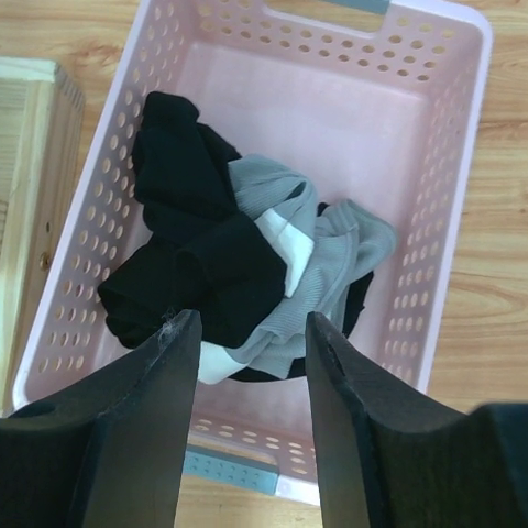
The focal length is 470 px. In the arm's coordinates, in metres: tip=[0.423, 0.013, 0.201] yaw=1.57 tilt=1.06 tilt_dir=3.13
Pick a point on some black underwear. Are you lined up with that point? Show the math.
Black underwear: at (184, 254)
Where the gripper would land, going straight down: (258, 337)
Offset right in the picture ≈ -0.037 m
Offset up in the picture ≈ 0.041 m
Picture right, in the arm's axes = (cos(yaw), sin(yaw)) = (cos(1.57), sin(1.57)) = (0.001, 1.000)
Picture up, in the arm's axes = (-sin(yaw), cos(yaw)) = (-1.000, 0.001)
Move = offset right * picture right + offset up * picture up = -0.037 * (0.001, 1.000) + 0.041 * (-1.000, 0.001) = (-0.041, -0.037) m
New position = tip + move = (0.423, 0.013) + (-0.041, -0.037) = (0.382, -0.024) m
Length of the move = sqrt((-0.041)^2 + (-0.037)^2) = 0.055 m
Lined up (within 0.02 m)? 0.055 >= 0.02, so no
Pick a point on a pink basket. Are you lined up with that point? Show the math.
Pink basket: at (460, 109)
Where the gripper would land, going straight down: (258, 337)
Offset right in the picture ≈ 0.123 m
Offset up in the picture ≈ 0.139 m
Picture right, in the arm's axes = (cos(yaw), sin(yaw)) = (cos(1.57), sin(1.57)) = (0.001, 1.000)
Picture up, in the arm's axes = (-sin(yaw), cos(yaw)) = (-1.000, 0.001)
Move = offset right * picture right + offset up * picture up = 0.123 * (0.001, 1.000) + 0.139 * (-1.000, 0.001) = (-0.139, 0.123) m
New position = tip + move = (0.423, 0.013) + (-0.139, 0.123) = (0.284, 0.136) m
Length of the move = sqrt((-0.139)^2 + 0.123^2) = 0.186 m
Lined up (within 0.02 m)? 0.186 >= 0.02, so no
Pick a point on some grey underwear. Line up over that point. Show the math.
Grey underwear: at (320, 270)
Where the gripper would land, going straight down: (258, 337)
Offset right in the picture ≈ 0.037 m
Offset up in the picture ≈ 0.040 m
Picture right, in the arm's axes = (cos(yaw), sin(yaw)) = (cos(1.57), sin(1.57)) = (0.001, 1.000)
Picture up, in the arm's axes = (-sin(yaw), cos(yaw)) = (-1.000, 0.001)
Move = offset right * picture right + offset up * picture up = 0.037 * (0.001, 1.000) + 0.040 * (-1.000, 0.001) = (-0.040, 0.037) m
New position = tip + move = (0.423, 0.013) + (-0.040, 0.037) = (0.383, 0.050) m
Length of the move = sqrt((-0.040)^2 + 0.037^2) = 0.054 m
Lined up already (within 0.02 m)? 0.054 >= 0.02, so no
